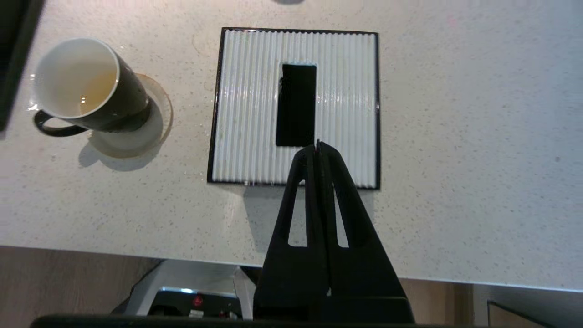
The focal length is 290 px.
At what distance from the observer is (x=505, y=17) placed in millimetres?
422

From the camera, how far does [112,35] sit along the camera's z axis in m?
0.41

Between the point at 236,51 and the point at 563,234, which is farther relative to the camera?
the point at 563,234

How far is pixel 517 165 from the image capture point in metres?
0.38

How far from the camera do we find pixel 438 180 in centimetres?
37.8

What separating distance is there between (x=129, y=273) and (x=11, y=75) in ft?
3.19

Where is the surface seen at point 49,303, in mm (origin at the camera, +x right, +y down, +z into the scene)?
(-969, 541, 1152)

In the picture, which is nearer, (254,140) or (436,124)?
(254,140)

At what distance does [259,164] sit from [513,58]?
411mm

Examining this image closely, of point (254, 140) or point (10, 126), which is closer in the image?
point (254, 140)

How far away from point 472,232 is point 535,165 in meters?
0.13

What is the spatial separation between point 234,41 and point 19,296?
1518 mm

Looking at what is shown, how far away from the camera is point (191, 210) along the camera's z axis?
1.218ft

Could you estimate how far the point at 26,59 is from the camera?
0.40 meters

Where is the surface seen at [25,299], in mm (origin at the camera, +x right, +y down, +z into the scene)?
(-1063, 527, 1155)

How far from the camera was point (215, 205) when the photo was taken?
0.37 m

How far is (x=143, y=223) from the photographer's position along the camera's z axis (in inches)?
14.54

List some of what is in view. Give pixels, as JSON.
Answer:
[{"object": "tissue box", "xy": [296, 107]}]
